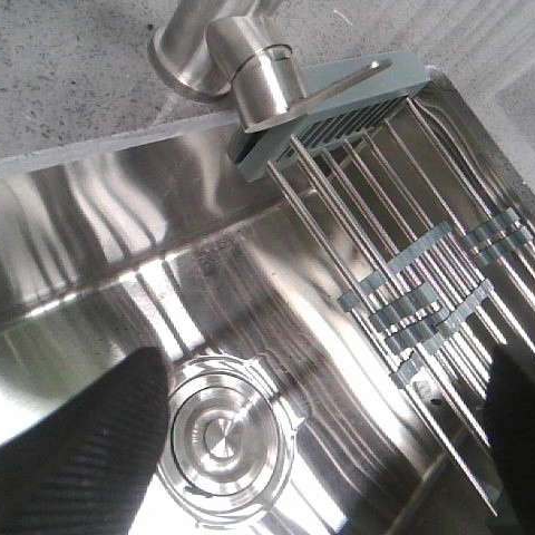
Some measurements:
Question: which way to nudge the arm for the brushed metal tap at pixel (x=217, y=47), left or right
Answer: Left.

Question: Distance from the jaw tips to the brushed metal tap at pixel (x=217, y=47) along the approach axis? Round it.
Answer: Looks like 8 inches.

